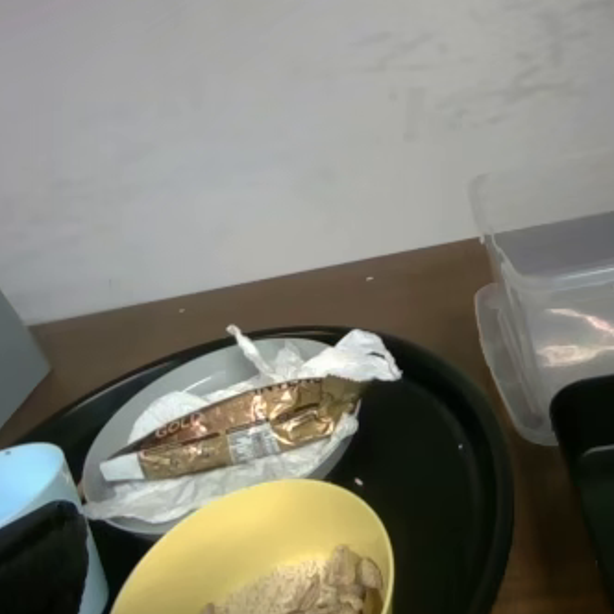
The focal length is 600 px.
<question>which way does the black tray at (424, 463) need to move to get to the light-blue cup at (17, 479)? left or right?
A) left B) right</question>
<answer>A</answer>
<question>fingertips past the black tray at (424, 463) after moving the gripper 43 centimeters forward?
A) Yes B) No</question>
<answer>A</answer>
